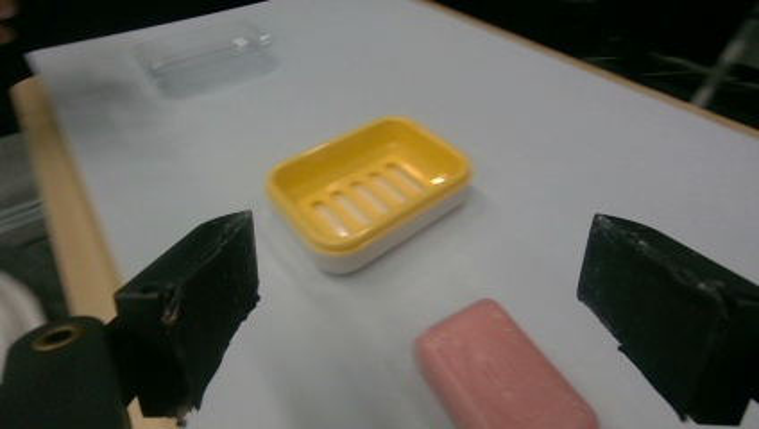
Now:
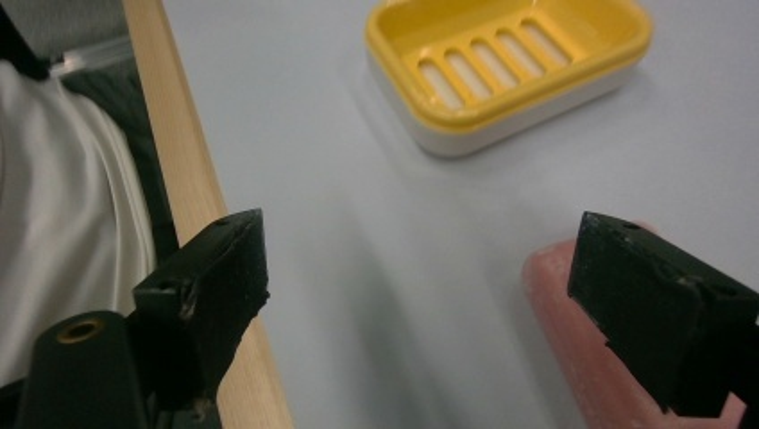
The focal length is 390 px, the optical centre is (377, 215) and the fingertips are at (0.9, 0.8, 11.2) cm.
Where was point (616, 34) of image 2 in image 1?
[451, 166]
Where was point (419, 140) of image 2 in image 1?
[319, 264]
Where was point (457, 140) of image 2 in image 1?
[348, 259]
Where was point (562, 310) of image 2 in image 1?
[443, 377]
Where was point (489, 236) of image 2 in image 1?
[384, 332]
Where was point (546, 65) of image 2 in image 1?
[408, 193]
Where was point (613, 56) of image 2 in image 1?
[453, 180]
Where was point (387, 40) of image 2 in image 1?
[283, 191]
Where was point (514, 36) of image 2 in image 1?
[382, 176]
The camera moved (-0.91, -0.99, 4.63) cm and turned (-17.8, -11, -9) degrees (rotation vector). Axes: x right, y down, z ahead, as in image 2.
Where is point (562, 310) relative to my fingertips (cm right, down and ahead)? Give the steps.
Same point in image 1: (443, 377)
Lens distortion: small
With the camera's turn undone = (443, 377) rotated by (17.8, 11, 9) degrees = (499, 265)
Disparity in x = 499 - 562 = -63 px
Pixels from centre = 499 - 377 = 122 px
Depth = (focal length × move right - pixels from centre × move ahead) / disparity = (390 × (-0.91) - 122 × 4.63) / (-63) = (-354.9 - 564.86) / (-63) = -919.76 / (-63) = 14.6 cm
Right of the camera = (x - centre x) × depth / focal length = (562 - 377) × 14.6 / 390 = 6.9 cm
Down from the camera = (y - centre y) × depth / focal length = (310 - 215) × 14.6 / 390 = 3.6 cm
From the fingertips = (right, down, depth) - fingertips = (6.9, 3.6, 14.6) - (0.9, 0.8, 11.2) = (6.0, 2.8, 3.4) cm
Between the fingers? no
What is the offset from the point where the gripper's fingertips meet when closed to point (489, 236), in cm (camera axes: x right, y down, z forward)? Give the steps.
Same point in image 1: (384, 332)
Lens distortion: small
With the camera's turn undone = (384, 332) rotated by (17.8, 11, 9) degrees = (450, 214)
Disparity in x = 450 - 489 = -39 px
Pixels from centre = 450 - 377 = 73 px
Depth = (focal length × move right - pixels from centre × move ahead) / disparity = (390 × (-0.91) - 73 × 4.63) / (-39) = (-354.9 - 337.99) / (-39) = -692.89 / (-39) = 17.8 cm
Right of the camera = (x - centre x) × depth / focal length = (489 - 377) × 17.8 / 390 = 5.1 cm
Down from the camera = (y - centre y) × depth / focal length = (236 - 215) × 17.8 / 390 = 1.0 cm
From the fingertips = (right, down, depth) - fingertips = (5.1, 1.0, 17.8) - (0.9, 0.8, 11.2) = (4.2, 0.2, 6.6) cm
Between the fingers? no
